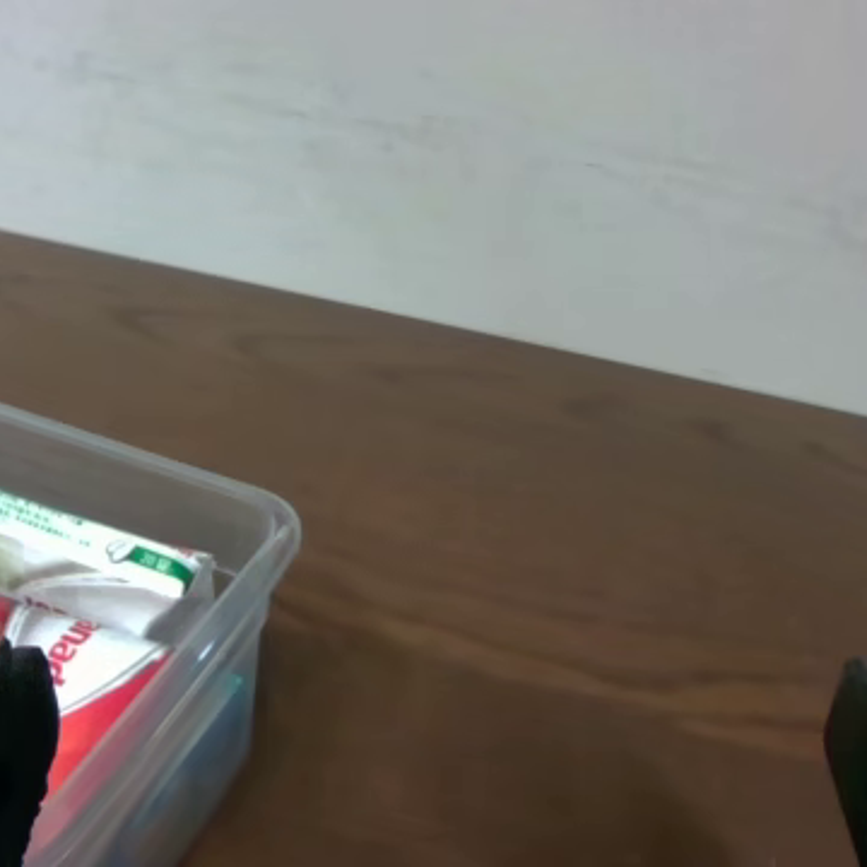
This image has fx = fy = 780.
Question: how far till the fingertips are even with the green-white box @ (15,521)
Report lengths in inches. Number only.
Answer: 5.1

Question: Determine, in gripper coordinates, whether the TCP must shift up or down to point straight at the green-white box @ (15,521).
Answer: down

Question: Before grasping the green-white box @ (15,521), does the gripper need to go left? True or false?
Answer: True.

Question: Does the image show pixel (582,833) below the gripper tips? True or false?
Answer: True.

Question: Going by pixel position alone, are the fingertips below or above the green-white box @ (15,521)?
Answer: Below.

